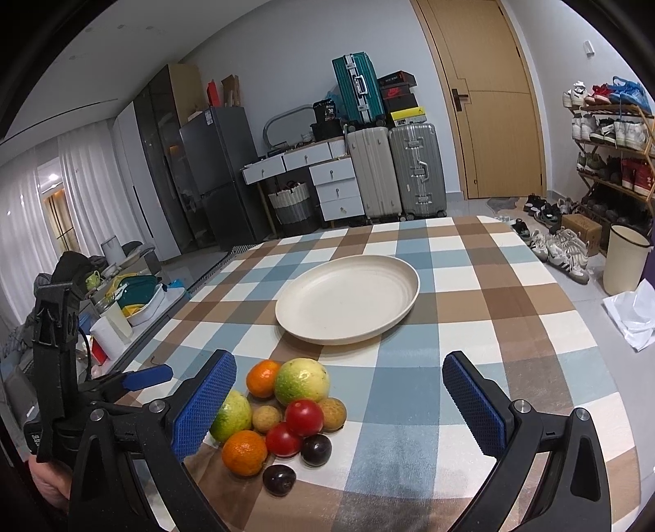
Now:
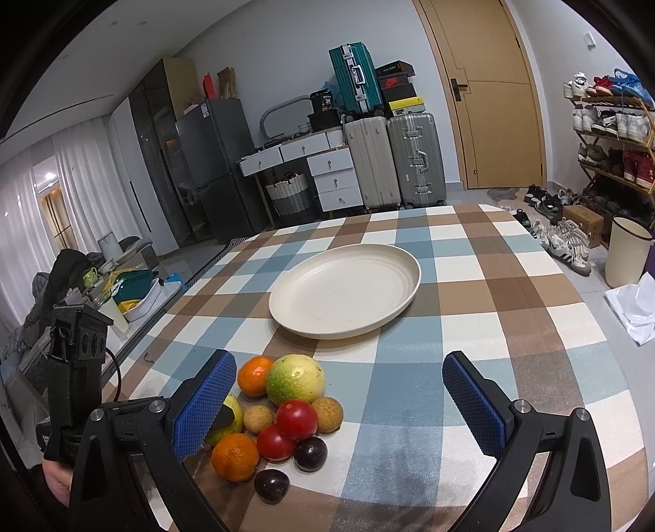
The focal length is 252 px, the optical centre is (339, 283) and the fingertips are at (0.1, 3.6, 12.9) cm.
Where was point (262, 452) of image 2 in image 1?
[270, 448]
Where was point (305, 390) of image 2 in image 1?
[312, 391]
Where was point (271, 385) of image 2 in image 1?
[279, 386]
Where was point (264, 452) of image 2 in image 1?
[272, 448]
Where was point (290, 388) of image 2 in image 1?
[298, 388]
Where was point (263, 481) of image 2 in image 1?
[271, 476]
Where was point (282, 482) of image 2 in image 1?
[289, 476]
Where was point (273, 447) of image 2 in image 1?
[281, 443]
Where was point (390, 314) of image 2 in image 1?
[391, 322]
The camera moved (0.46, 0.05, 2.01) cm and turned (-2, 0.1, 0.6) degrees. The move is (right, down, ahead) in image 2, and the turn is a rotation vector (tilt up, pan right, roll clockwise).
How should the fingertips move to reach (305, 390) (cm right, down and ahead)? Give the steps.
In image 1: (312, 391)
Lens distortion: small
Without the rotation = (312, 391) rotated by (2, -0.1, -0.6) degrees = (313, 381)
Disparity in y = 381 - 390 = -9 px, too small to triangulate
Depth ≈ 20.6 cm
Right of the camera ≈ -3.0 cm
Down from the camera ≈ 9.4 cm
Offset = (right, down, depth) - fingertips = (-3.0, 9.4, 20.6) - (0.1, 3.6, 12.9) = (-3.1, 5.8, 7.7) cm
Would closing now pinch that exact spot? no
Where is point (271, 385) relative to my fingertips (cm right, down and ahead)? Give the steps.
In image 1: (279, 386)
Lens distortion: small
Without the rotation = (279, 386) rotated by (2, -0.1, -0.6) degrees = (280, 377)
Disparity in x = 280 - 271 = 9 px, too small to triangulate
Depth ≈ 21.0 cm
Right of the camera ≈ -6.2 cm
Down from the camera ≈ 9.3 cm
Offset = (right, down, depth) - fingertips = (-6.2, 9.3, 21.0) - (0.1, 3.6, 12.9) = (-6.3, 5.7, 8.1) cm
Would closing now pinch that exact spot? no
